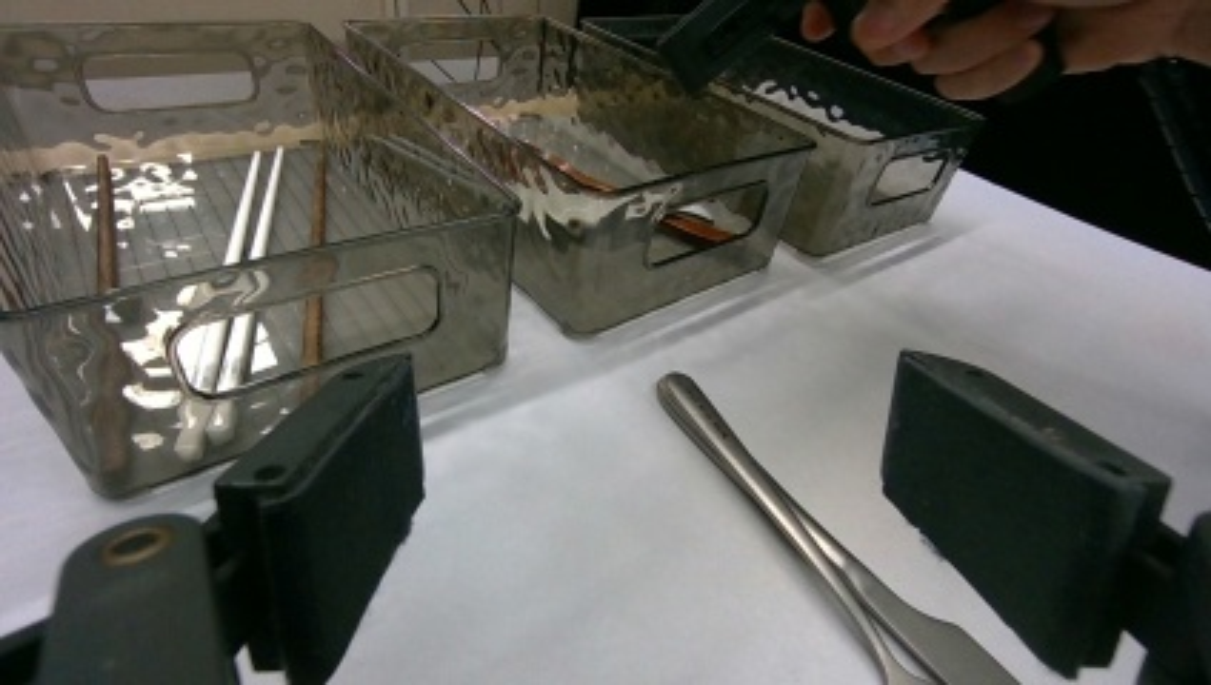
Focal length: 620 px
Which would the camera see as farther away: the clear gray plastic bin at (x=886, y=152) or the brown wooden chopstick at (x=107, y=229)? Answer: clear gray plastic bin
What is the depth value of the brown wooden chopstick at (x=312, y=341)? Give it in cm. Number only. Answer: 25.7
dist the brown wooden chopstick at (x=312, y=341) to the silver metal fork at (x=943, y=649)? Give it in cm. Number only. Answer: 25.6
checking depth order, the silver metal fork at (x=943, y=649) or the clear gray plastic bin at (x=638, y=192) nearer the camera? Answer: silver metal fork
